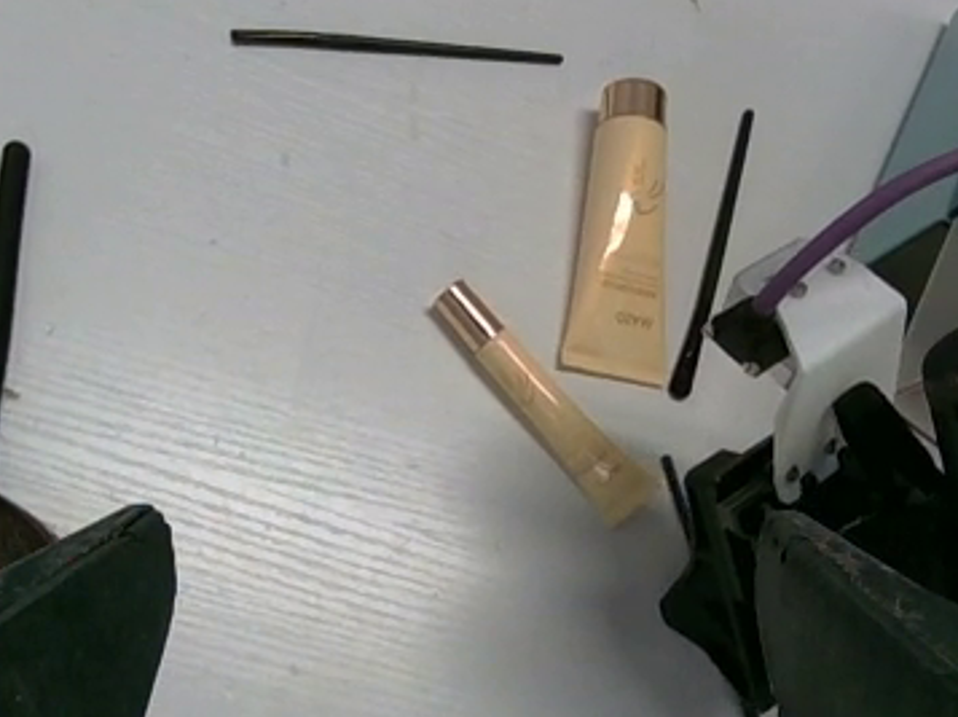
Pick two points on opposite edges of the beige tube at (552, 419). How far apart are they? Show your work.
Real span ≈ 12.7 cm
Edges: (436, 299), (639, 509)
Span in pixels = sqrt((639 - 436)^2 + (509 - 299)^2) = 292 px
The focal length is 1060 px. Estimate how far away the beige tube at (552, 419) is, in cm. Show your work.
Depth = focal length * real span / span in pixels = 1060 * 12.7 / 292 = 46.1 cm
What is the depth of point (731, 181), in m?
0.545
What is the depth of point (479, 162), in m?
0.496
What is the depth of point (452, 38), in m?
0.511
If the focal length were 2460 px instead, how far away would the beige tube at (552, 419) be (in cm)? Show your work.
Depth = focal length * real span / span in pixels = 2460 * 12.7 / 292 = 107.0 cm
